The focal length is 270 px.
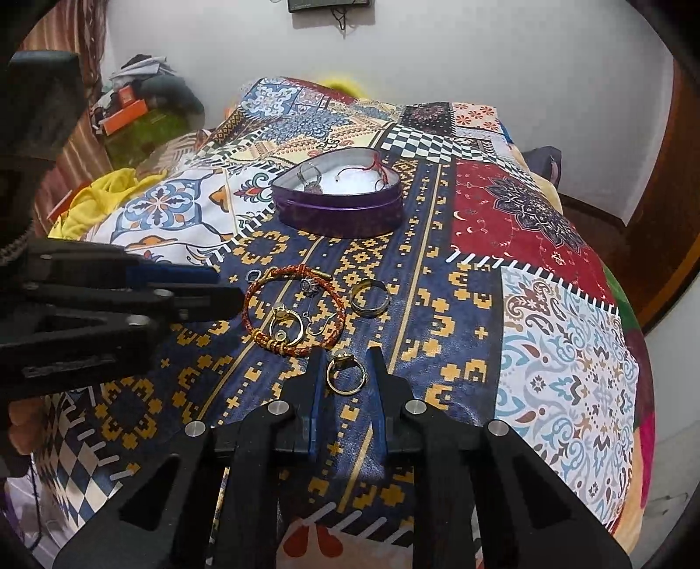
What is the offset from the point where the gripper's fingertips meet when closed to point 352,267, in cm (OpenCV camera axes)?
(0.6, -5.0, 3.5)

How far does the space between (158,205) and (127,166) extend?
1683 mm

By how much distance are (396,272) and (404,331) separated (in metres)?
0.040

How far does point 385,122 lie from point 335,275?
29.2cm

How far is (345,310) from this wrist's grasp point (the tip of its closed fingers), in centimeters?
3.0

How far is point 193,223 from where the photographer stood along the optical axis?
204 millimetres

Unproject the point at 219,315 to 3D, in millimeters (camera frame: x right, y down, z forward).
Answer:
(-59, 13, 122)

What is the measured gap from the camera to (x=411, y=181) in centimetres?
23.7

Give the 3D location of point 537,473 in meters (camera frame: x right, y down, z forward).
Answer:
(0.051, 0.048, 0.044)

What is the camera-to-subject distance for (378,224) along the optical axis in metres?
0.180

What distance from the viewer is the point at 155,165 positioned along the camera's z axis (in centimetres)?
86.3

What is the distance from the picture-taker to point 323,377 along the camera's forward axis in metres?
0.100

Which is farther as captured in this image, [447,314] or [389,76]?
[389,76]

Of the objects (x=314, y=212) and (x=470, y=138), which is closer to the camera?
(x=314, y=212)

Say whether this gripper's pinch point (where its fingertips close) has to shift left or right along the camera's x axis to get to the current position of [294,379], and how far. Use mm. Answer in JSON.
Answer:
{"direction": "left", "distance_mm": 19}

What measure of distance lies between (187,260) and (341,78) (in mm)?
1406

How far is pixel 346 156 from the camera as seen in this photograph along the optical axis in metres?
0.230

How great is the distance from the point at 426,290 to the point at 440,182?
139 mm

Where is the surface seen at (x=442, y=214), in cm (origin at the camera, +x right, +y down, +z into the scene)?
(7.9, -5.9, 19.6)

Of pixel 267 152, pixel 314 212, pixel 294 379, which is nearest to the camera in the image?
pixel 294 379

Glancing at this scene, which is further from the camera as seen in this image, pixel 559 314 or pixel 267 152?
pixel 267 152

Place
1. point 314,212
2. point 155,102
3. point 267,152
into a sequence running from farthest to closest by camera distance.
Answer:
point 155,102 → point 267,152 → point 314,212

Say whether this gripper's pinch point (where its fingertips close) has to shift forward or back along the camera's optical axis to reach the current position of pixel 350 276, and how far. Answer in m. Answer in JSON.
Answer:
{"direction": "forward", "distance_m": 0.031}

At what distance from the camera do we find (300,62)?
1034 millimetres

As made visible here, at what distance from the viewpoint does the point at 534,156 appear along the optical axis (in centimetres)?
97.3

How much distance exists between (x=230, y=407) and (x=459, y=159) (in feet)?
1.114

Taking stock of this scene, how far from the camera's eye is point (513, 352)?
0.111m
